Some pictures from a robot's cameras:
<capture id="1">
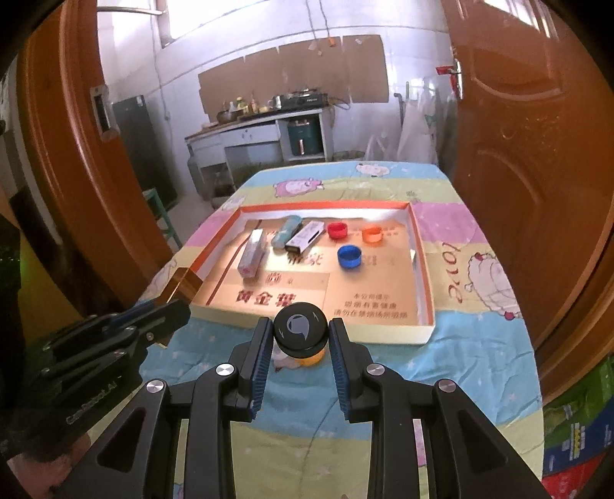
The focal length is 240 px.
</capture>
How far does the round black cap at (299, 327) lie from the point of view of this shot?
11.8 cm.
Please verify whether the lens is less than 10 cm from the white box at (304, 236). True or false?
False.
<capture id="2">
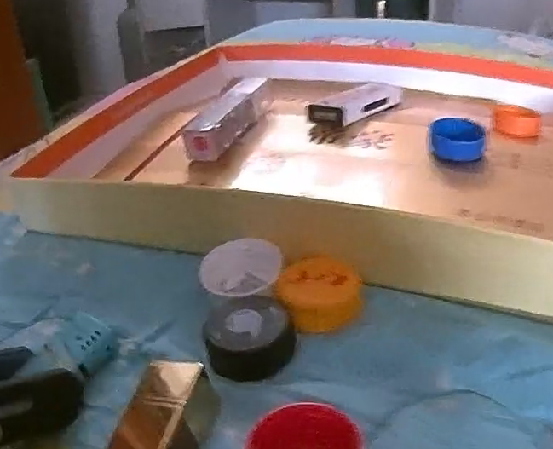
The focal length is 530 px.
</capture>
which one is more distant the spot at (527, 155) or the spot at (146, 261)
The spot at (527, 155).
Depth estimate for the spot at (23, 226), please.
27.2 cm.
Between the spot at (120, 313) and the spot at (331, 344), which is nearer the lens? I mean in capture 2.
The spot at (331, 344).
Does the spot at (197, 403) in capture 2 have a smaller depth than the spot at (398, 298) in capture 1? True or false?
True.
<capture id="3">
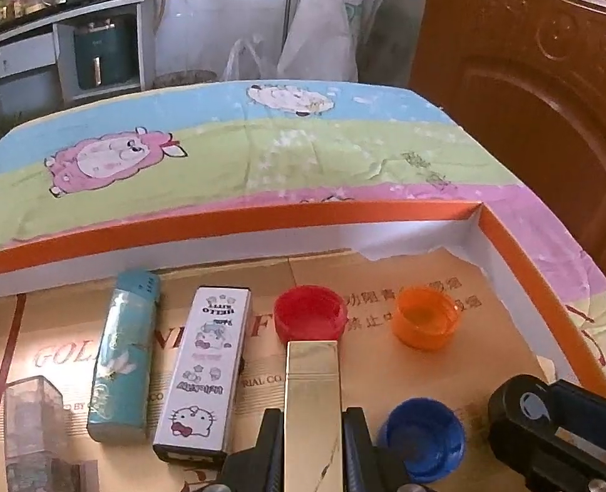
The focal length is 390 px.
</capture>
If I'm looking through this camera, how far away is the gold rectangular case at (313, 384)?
11.7 cm.
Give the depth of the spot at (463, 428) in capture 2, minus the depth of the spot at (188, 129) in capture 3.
-19.2 cm.
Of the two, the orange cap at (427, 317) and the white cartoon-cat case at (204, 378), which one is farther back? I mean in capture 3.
The orange cap.
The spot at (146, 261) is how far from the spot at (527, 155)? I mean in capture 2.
19.9 cm.
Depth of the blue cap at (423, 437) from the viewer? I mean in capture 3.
11.8 cm.
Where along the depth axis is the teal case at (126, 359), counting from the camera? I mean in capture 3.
13.0 cm.
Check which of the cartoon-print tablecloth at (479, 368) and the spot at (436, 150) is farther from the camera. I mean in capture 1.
The spot at (436, 150).
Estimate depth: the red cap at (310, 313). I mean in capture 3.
15.8 cm.
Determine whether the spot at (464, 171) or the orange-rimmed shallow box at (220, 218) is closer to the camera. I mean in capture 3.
The orange-rimmed shallow box at (220, 218).
